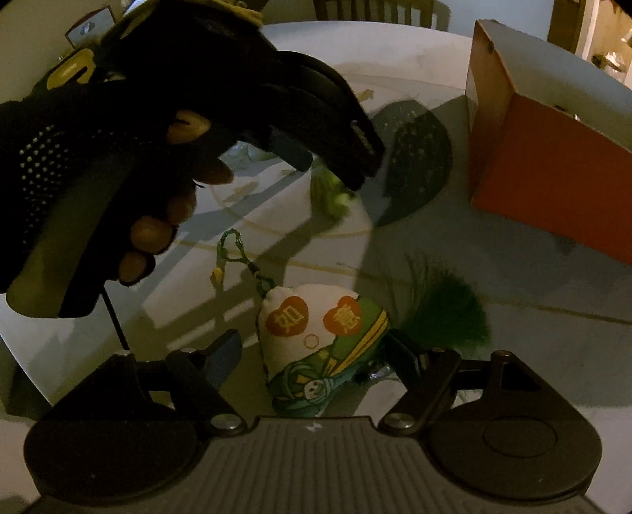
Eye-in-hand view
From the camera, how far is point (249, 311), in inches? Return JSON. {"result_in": 7.7}
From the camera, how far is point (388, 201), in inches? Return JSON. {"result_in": 8.8}
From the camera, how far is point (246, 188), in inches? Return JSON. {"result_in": 9.9}
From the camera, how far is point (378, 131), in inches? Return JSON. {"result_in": 10.6}
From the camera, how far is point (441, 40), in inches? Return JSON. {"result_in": 15.5}
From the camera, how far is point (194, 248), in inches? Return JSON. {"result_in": 9.0}
